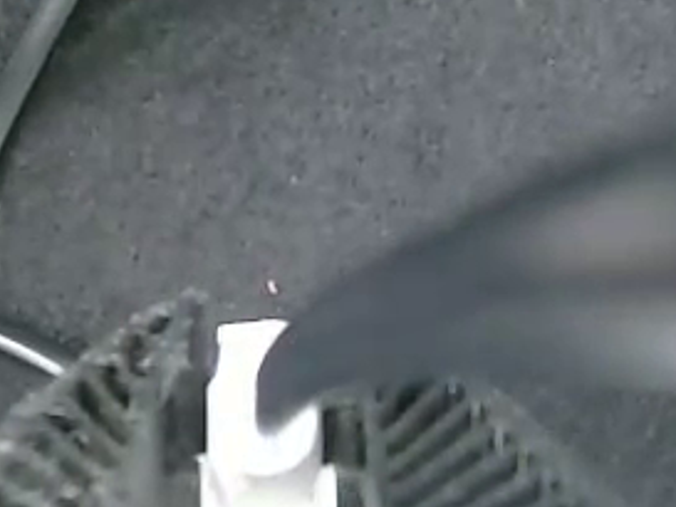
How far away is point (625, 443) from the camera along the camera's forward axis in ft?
0.533

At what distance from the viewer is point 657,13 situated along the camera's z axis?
163 millimetres

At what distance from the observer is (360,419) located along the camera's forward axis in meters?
0.111

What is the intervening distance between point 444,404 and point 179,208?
0.070 m

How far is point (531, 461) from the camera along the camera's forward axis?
10.0 cm

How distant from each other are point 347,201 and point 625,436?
0.171 feet

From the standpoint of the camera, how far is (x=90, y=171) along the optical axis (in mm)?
168

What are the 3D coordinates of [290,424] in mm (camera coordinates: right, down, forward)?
(-5, 17, 114)

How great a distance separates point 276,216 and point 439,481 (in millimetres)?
73

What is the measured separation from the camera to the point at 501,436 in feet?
0.341

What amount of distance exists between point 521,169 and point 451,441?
2.70 inches

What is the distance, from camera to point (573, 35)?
16.4 centimetres

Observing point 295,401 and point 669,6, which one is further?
point 669,6

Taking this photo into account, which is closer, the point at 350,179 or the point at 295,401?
the point at 295,401

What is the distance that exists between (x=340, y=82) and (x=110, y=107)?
0.115 feet

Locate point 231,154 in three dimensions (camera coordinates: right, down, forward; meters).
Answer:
(-0.016, -0.015, 0.167)

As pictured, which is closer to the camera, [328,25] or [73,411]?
[73,411]

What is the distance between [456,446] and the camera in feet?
0.341

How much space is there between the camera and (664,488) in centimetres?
16.2

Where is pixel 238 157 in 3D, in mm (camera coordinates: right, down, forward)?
(-15, -14, 167)

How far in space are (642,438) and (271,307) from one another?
0.185 ft
